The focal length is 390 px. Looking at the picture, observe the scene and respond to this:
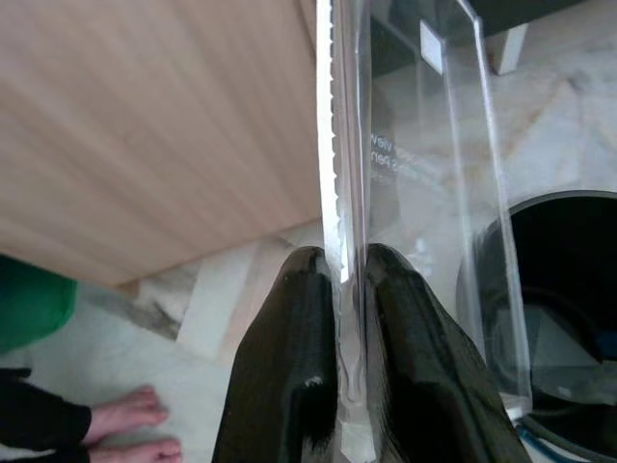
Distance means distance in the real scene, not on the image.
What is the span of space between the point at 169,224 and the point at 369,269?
611mm

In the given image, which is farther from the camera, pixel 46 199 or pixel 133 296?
pixel 133 296

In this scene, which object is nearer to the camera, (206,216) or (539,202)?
(539,202)

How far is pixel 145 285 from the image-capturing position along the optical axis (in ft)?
2.86

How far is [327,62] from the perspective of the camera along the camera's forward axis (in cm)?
9.6

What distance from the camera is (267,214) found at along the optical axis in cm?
67.9

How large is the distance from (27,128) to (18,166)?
6.9cm

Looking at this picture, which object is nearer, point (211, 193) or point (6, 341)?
point (211, 193)

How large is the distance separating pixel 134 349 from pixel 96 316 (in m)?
0.13

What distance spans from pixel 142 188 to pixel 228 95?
0.661ft

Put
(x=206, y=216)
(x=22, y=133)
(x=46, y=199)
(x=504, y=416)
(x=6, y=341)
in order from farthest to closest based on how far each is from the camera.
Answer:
1. (x=6, y=341)
2. (x=206, y=216)
3. (x=46, y=199)
4. (x=22, y=133)
5. (x=504, y=416)

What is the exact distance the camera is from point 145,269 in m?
0.77

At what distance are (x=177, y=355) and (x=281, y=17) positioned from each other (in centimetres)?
66.8

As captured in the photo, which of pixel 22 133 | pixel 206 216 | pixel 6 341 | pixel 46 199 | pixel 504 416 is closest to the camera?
pixel 504 416

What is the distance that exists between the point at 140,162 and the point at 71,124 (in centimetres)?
8.9

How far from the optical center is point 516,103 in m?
0.83

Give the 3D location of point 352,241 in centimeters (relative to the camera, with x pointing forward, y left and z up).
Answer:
(8.9, -0.9, -0.3)

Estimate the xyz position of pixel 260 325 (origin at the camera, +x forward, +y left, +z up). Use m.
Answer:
(0.068, 0.009, -0.017)

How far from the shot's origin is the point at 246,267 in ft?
2.71

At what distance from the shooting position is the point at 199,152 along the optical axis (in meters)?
0.51

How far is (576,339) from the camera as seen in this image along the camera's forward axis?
1.947 ft

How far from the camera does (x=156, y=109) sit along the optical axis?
438 millimetres

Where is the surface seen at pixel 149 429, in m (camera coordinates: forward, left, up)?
(0.759, 0.315, -0.390)
